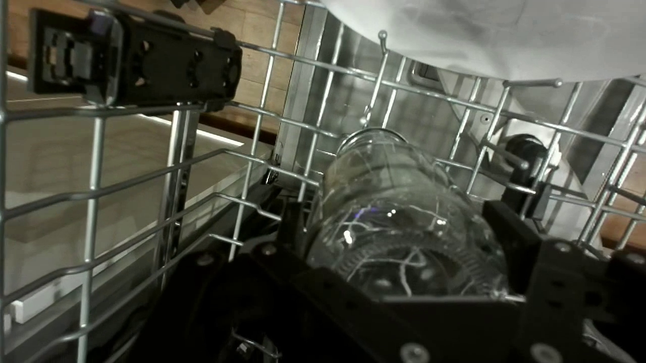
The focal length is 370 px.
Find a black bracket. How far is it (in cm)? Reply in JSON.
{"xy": [113, 57], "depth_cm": 16.2}
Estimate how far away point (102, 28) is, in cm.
15.5
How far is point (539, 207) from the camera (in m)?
0.257
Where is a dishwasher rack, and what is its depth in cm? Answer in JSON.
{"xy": [184, 120], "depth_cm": 26.8}
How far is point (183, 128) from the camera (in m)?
0.271
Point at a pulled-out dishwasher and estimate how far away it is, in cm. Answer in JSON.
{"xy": [144, 208], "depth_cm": 42.4}
